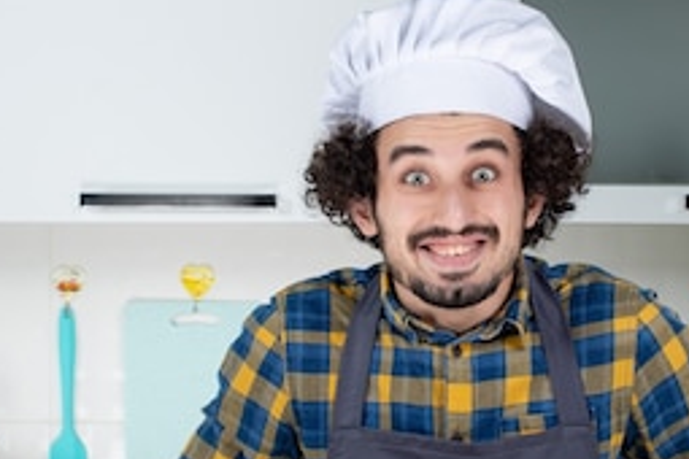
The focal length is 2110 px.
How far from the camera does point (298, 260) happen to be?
2.94 meters

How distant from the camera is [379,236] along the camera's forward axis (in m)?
2.01

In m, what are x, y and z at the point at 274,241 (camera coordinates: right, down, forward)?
(-0.10, 0.02, 2.95)

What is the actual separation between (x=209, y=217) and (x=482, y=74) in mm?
709

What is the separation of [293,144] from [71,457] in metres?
0.65

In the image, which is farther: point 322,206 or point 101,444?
point 101,444

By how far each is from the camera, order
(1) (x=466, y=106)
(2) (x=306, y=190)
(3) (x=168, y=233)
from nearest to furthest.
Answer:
(1) (x=466, y=106)
(2) (x=306, y=190)
(3) (x=168, y=233)

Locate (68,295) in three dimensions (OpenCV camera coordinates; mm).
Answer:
(-379, 91, 2947)

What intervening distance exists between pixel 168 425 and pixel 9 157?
21.1 inches

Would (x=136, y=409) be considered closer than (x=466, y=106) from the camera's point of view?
No

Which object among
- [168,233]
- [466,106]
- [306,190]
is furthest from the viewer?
[168,233]

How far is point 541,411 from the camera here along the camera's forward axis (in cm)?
202

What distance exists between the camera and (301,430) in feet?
6.66

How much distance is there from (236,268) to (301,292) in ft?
2.95

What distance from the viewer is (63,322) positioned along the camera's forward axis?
116 inches

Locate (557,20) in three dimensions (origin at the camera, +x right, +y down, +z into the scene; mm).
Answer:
(261, -257, 2574)

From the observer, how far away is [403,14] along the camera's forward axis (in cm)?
195

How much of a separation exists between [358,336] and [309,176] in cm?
20

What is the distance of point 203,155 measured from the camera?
2.58 metres

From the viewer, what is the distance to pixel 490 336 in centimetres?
201

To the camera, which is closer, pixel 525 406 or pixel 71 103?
pixel 525 406

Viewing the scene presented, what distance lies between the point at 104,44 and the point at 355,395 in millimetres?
757

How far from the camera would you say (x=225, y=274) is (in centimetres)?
295
